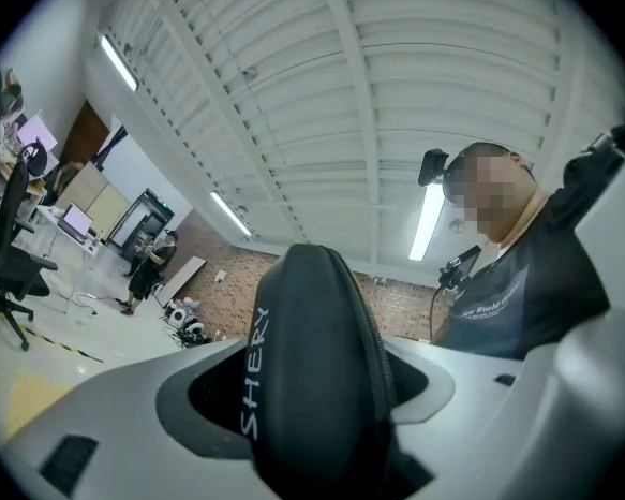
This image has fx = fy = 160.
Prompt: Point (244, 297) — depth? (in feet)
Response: 10.3 ft

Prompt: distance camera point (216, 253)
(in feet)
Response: 14.1 ft

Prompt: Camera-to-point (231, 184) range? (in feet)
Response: 8.9 ft

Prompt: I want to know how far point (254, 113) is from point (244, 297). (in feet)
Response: 10.4 ft

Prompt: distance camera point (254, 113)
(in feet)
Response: 4.9 ft

